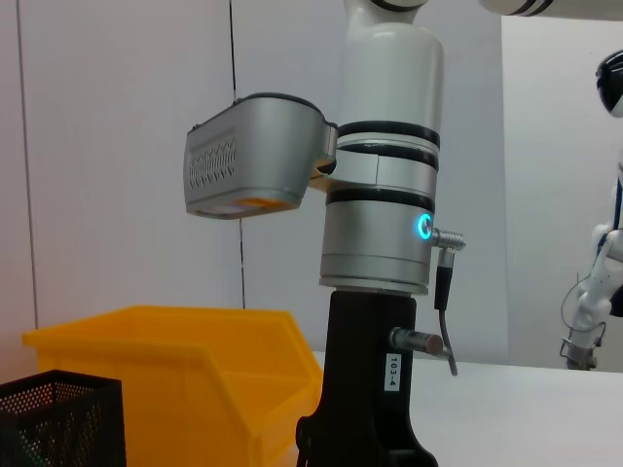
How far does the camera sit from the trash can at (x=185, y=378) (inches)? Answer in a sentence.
The distance between the lens and the trash can at (x=185, y=378) is 17.1 inches.
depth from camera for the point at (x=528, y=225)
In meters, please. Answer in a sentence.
The range from the camera to the point at (x=528, y=225) is 2.228 meters.
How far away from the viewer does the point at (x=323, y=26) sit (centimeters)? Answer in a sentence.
From the lens, the point at (x=323, y=26) is about 88.6 centimeters away.
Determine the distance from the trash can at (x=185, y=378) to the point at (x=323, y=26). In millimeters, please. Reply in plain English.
Straight-line distance, the trash can at (x=185, y=378) to the point at (x=323, y=26): 625 millimeters.
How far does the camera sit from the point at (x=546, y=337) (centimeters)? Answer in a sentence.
The estimated depth of the point at (x=546, y=337) from the camera is 222.4 centimeters.
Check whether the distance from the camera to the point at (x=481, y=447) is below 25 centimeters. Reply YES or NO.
NO.
